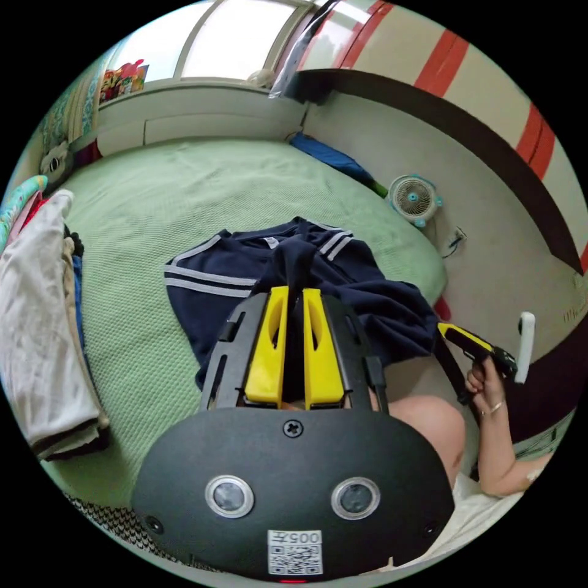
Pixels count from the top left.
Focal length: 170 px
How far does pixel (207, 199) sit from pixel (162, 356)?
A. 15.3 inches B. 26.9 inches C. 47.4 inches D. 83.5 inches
A
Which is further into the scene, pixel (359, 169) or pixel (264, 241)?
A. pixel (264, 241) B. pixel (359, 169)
B
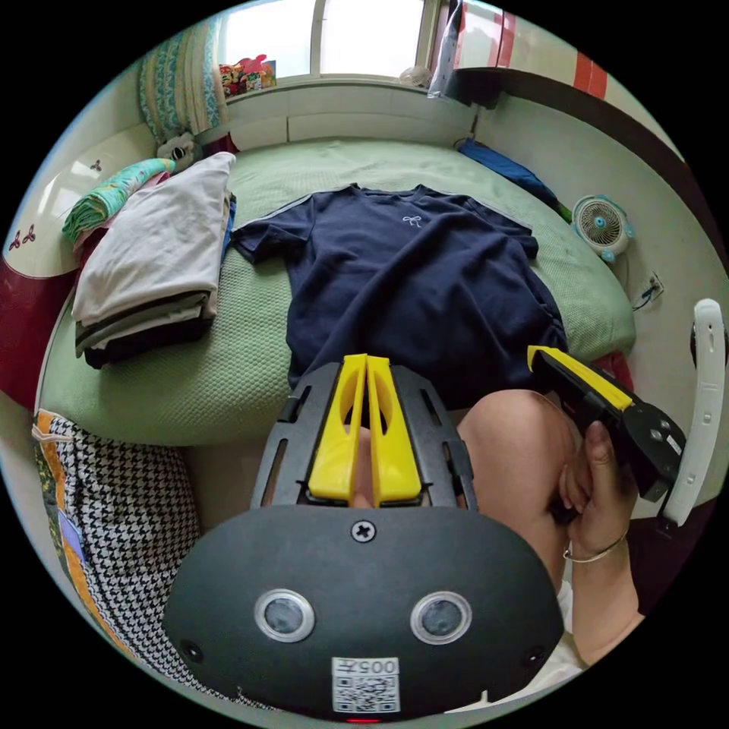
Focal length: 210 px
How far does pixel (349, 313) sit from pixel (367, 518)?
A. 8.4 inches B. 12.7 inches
A
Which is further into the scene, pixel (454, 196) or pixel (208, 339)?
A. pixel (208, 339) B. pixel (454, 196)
B
